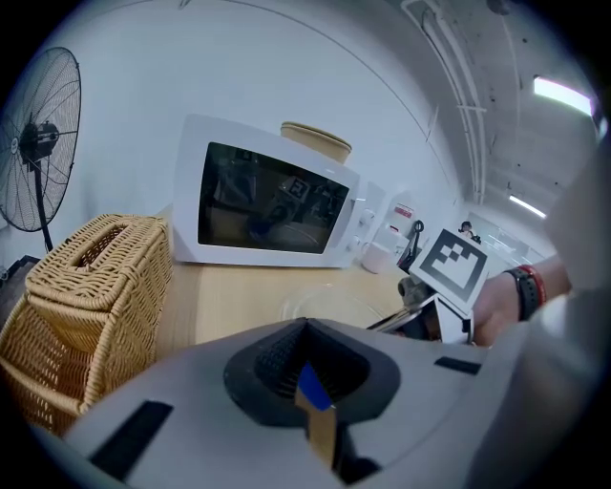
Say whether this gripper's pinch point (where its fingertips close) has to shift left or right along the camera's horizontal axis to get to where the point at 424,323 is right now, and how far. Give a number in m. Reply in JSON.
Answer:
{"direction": "right", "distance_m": 0.102}

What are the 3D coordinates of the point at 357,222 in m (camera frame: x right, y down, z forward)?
(0.121, -0.055, 0.321)

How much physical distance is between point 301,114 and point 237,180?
93.7 cm

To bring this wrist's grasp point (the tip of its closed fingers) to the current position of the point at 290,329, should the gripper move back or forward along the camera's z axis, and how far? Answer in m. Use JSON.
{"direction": "back", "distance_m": 0.019}

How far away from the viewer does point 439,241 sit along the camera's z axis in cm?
10.6

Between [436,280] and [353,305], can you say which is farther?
[353,305]

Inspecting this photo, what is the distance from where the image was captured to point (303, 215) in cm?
28.6

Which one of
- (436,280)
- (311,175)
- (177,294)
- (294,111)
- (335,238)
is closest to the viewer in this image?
(436,280)

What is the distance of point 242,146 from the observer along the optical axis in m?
0.18

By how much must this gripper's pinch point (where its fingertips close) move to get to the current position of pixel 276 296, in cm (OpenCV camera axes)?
(-6.1, 4.0, 14.6)

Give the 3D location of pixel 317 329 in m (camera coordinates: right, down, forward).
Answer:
(0.008, 0.056, 0.090)

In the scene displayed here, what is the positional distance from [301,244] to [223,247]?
0.521ft

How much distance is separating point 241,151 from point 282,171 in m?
0.07

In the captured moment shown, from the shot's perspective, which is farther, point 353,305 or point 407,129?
point 407,129

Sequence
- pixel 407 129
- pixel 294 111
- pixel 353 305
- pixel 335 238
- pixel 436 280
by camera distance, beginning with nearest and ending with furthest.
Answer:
pixel 436 280 < pixel 353 305 < pixel 335 238 < pixel 294 111 < pixel 407 129

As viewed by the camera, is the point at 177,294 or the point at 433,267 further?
the point at 177,294

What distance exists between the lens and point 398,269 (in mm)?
630

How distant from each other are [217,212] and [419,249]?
3063 mm

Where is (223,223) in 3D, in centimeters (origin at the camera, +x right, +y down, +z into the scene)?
(-14.0, -3.9, 22.8)

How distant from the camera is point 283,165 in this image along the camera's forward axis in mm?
221

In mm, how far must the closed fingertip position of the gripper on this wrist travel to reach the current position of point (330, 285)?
245

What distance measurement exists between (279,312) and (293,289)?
0.229 feet

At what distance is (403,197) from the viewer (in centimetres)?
138.4

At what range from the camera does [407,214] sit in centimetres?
135.5

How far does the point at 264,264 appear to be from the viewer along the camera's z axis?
11.82 inches

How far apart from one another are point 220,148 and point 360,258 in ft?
1.82

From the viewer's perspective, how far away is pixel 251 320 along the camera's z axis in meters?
0.20
